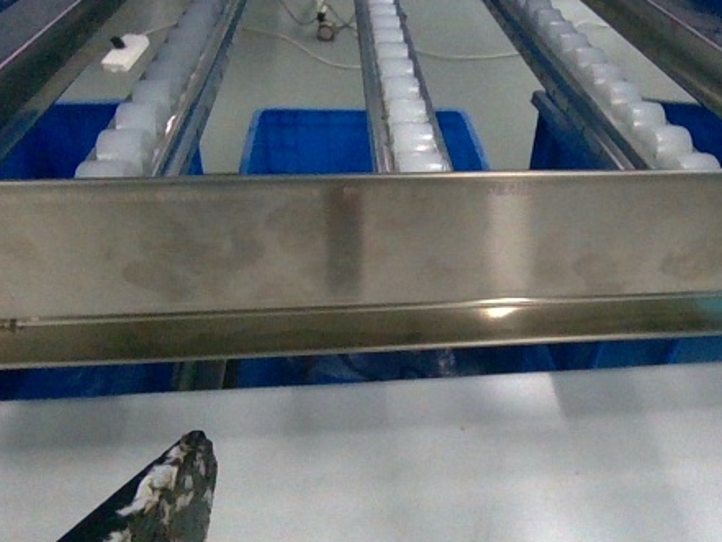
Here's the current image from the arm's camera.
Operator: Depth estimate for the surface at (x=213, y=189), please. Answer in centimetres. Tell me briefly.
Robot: The surface at (x=213, y=189) has a depth from the camera of 26.0 centimetres.
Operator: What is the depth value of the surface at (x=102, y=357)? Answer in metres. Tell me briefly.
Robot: The surface at (x=102, y=357) has a depth from the camera of 0.312 metres.
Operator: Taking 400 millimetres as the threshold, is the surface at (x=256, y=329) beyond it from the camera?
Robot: nope
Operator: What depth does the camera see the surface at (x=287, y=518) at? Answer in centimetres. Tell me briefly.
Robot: The surface at (x=287, y=518) has a depth from the camera of 34.2 centimetres.
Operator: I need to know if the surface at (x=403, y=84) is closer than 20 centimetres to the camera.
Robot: nope
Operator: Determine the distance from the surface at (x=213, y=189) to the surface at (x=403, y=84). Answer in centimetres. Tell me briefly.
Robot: distance from the surface at (x=213, y=189) to the surface at (x=403, y=84) is roughly 21.6 centimetres
